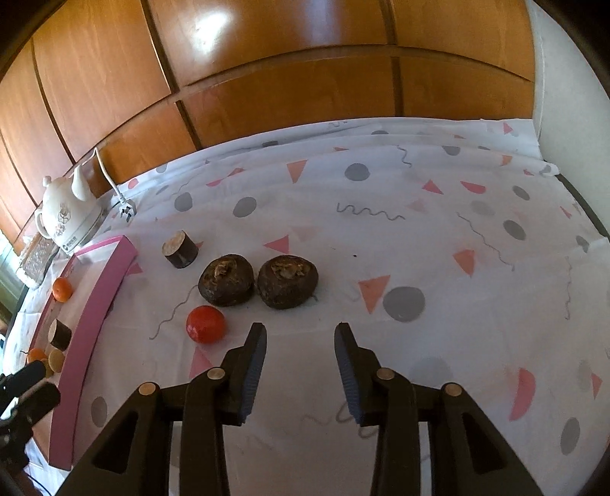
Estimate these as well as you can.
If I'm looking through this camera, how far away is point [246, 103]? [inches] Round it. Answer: 13 in
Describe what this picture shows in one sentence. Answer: A black gripper reaches over a table with a patterned white cloth, where a red tomato, two dark round objects and a small dark cylinder lie near a pink-edged box and a white teapot.
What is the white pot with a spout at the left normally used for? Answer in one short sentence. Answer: It is normally used for brewing and pouring tea.
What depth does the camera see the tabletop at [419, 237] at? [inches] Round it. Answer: 7 in
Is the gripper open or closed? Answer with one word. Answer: Open
